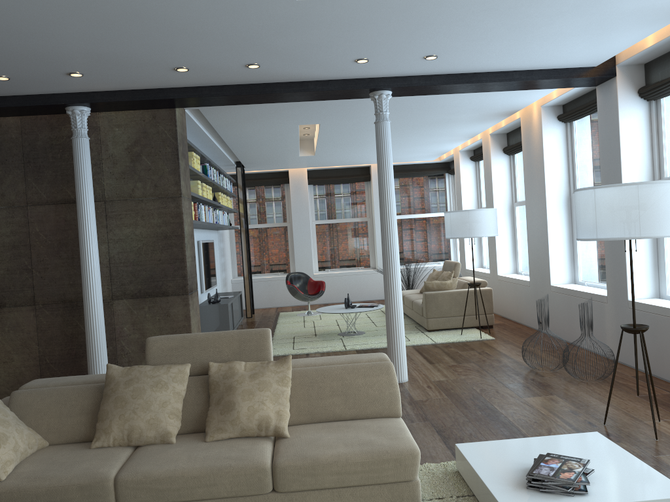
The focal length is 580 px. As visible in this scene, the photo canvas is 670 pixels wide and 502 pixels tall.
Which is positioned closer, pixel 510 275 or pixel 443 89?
pixel 443 89

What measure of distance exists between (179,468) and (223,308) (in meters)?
5.66

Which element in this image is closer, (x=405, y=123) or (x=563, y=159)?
(x=563, y=159)

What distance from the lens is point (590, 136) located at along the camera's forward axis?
7023 mm

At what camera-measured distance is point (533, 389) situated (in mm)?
5256

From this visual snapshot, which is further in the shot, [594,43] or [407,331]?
[407,331]

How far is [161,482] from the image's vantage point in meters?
2.92

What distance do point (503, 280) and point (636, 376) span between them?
5274 mm

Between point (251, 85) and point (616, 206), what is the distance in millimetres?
3392

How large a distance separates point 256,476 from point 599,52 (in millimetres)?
4634

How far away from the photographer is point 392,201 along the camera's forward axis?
5.76m

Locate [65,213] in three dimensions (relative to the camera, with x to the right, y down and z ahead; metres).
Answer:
(-2.72, -0.38, 5.85)

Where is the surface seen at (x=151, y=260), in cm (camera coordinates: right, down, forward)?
(-187, 10, 591)

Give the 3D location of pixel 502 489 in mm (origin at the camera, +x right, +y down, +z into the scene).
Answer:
(841, 1195, 2907)

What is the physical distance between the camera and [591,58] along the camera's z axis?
5.40 metres

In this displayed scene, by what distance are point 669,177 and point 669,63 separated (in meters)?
1.05

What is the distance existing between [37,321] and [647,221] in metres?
5.52

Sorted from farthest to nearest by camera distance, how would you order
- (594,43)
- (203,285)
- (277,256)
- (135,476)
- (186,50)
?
(277,256), (203,285), (594,43), (186,50), (135,476)

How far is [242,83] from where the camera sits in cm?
549

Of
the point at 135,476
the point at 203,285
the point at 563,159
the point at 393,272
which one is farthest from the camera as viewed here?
the point at 203,285

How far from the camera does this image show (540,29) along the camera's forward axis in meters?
4.49

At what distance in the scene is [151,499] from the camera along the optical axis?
292 cm

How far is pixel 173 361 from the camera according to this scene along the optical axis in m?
3.61
